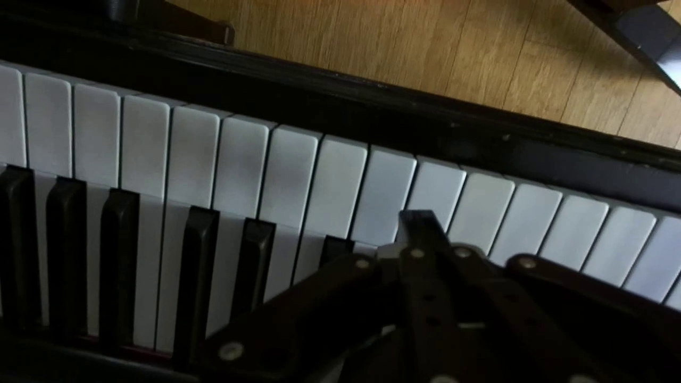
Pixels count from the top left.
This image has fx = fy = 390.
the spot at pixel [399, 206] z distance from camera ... 19.0 cm.
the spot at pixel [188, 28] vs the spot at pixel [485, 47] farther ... The spot at pixel [485, 47].
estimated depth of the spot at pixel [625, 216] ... 18.5 cm.
